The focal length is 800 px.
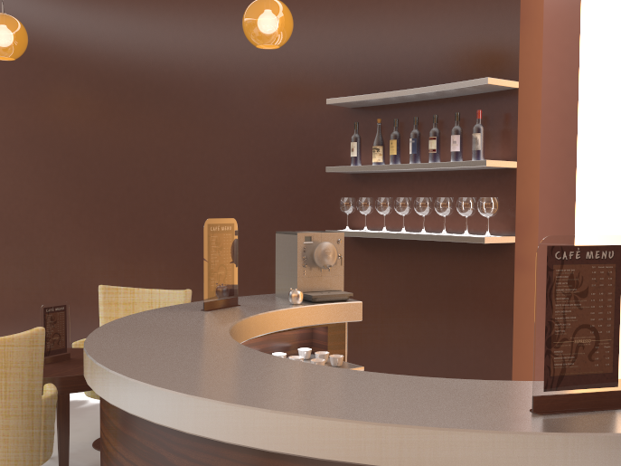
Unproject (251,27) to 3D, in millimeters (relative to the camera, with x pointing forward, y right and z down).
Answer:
(4631, -334, -1171)

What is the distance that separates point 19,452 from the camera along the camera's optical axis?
11.9 feet

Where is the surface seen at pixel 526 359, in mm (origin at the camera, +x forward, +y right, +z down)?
(4607, 1257, 736)

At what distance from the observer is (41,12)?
688cm

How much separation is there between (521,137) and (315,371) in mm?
2667

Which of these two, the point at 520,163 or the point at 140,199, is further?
the point at 140,199

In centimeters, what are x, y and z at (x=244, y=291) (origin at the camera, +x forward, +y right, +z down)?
(612, -50, 45)

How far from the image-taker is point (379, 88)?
5.33 meters

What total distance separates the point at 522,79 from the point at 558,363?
296cm

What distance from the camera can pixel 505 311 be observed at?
458cm

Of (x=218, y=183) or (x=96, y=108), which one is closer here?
(x=218, y=183)

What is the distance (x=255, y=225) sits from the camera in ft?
19.8

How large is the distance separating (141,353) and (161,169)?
13.3 feet

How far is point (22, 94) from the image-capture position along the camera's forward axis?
6.98m

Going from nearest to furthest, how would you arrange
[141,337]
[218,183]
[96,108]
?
[141,337], [218,183], [96,108]

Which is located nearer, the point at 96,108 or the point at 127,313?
the point at 127,313

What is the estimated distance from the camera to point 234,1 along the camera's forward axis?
6095 mm

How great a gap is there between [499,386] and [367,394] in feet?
1.22

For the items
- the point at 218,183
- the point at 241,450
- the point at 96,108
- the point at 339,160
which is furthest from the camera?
the point at 96,108

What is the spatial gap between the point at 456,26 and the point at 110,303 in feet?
9.63

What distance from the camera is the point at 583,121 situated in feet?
16.7

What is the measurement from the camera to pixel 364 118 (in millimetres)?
5422

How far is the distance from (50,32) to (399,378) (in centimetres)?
565
